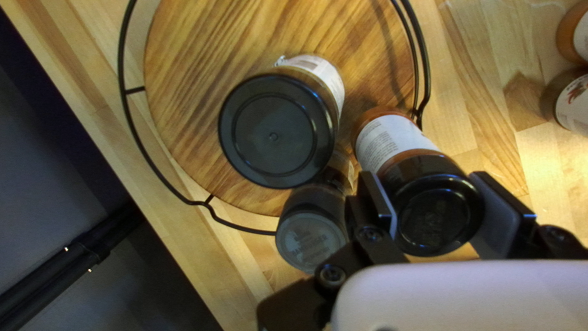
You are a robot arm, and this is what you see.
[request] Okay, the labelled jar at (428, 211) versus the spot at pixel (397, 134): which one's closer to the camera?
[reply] the labelled jar at (428, 211)
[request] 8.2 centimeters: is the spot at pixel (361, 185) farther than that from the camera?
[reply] yes
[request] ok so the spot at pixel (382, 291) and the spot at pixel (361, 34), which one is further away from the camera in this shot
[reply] The spot at pixel (361, 34), it's more distant.
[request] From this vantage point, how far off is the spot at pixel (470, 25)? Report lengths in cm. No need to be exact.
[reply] I'd estimate 24 centimeters.
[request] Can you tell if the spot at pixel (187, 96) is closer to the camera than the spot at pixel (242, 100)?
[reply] no
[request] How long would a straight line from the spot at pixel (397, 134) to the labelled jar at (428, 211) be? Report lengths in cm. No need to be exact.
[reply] I get 6 centimeters.
